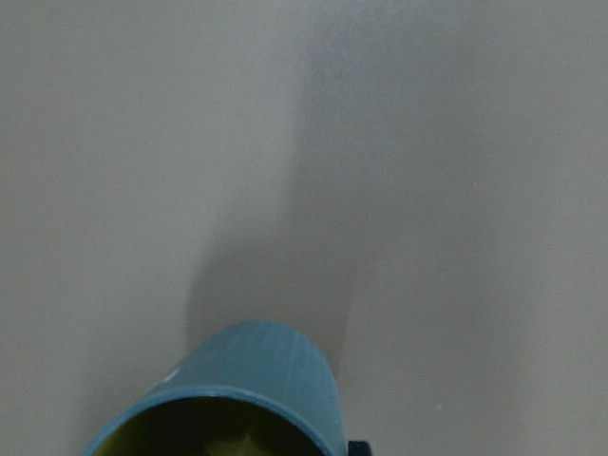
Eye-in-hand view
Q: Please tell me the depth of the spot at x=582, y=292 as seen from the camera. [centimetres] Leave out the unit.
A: 23.7
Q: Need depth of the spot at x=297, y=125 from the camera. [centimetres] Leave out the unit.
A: 23.8
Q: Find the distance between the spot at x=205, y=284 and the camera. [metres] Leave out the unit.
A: 0.231
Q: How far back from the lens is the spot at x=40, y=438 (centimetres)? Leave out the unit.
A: 22.3
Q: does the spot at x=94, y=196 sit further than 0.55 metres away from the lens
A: no
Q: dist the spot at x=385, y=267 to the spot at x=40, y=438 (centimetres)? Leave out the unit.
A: 19.8
